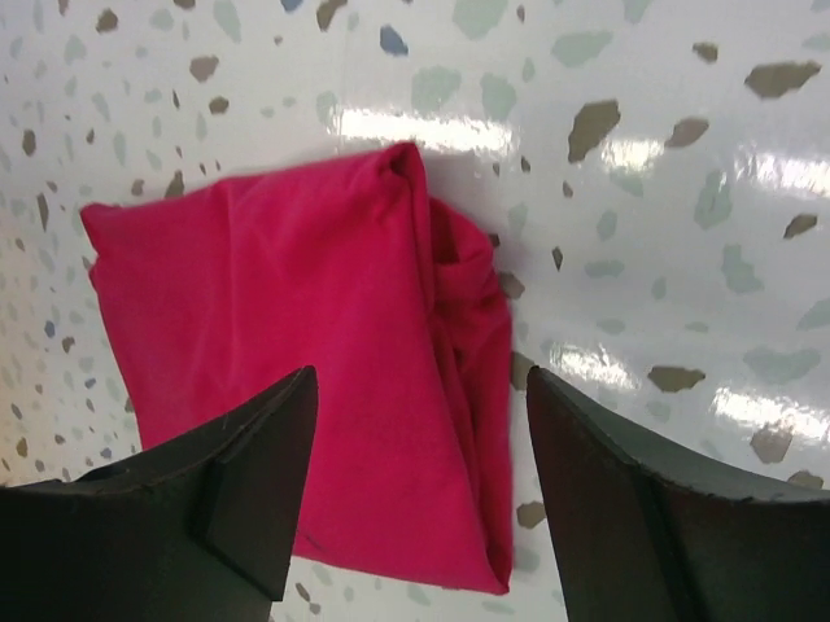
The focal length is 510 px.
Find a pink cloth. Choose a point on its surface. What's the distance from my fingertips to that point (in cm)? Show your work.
Where the fingertips would meet: pixel (420, 380), depth ~ 14.9 cm
Pink cloth: pixel (330, 266), depth ~ 21.4 cm
Forward = object depth - fingertip depth = 21.4 - 14.9 = 6.5 cm
Right of the fingertips ~ -3.8 cm
Down from the fingertips ~ -4.0 cm
Distance = sqrt(forward**2 + right**2 + down**2) = sqrt(6.5**2 + (-3.8)**2 + (-4.0)**2) = 8.5 cm
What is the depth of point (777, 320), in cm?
17.7
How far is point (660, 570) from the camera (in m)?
0.07
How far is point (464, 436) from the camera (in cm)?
21.9
